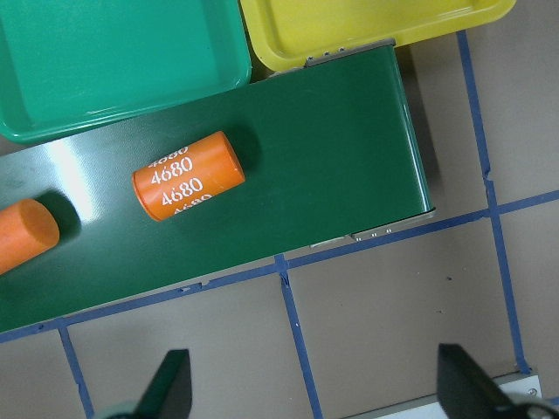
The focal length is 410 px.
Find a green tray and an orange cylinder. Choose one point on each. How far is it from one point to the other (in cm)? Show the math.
Green tray: pixel (320, 135), depth: about 35.2 cm
Orange cylinder: pixel (201, 170), depth: about 32.2 cm
Difference in the image plane: about 10.3 cm
Depth difference = 35.2 - 32.2 = 3.0 cm
Straight-line distance = sqrt(difference in the image plane^2 + depth difference^2) = sqrt(10.3^2 + 3.0^2) = 10.7 cm
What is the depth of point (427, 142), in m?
0.428
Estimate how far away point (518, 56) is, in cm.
42.1
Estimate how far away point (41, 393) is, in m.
0.445
